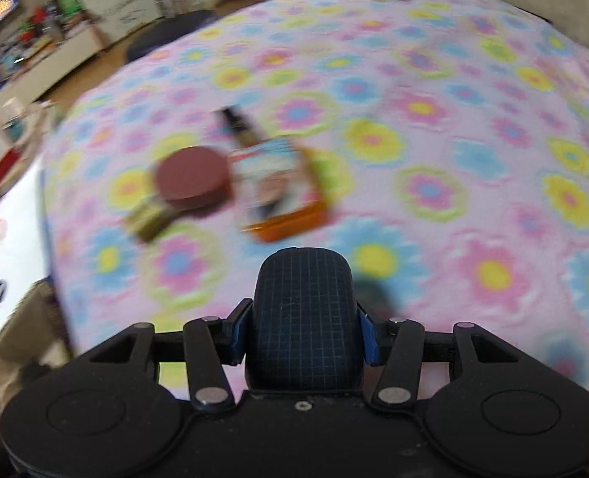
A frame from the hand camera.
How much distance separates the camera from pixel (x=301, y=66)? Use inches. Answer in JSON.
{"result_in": 14.0}
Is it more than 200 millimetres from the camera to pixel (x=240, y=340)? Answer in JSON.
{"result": false}
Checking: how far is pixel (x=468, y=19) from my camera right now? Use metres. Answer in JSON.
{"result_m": 0.332}
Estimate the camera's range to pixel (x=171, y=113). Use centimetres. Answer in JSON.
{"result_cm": 34.5}
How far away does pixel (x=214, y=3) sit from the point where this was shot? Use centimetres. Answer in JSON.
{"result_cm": 174.5}
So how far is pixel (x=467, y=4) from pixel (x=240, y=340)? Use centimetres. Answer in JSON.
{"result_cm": 68.3}
